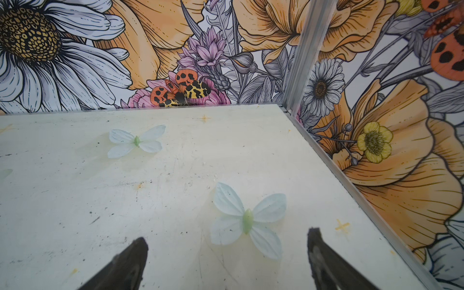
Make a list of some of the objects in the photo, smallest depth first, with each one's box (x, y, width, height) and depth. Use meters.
1. pale blue butterfly: [210, 183, 77, 77], 0.201 m
2. pale blue butterfly: [108, 125, 58, 33], 0.310 m

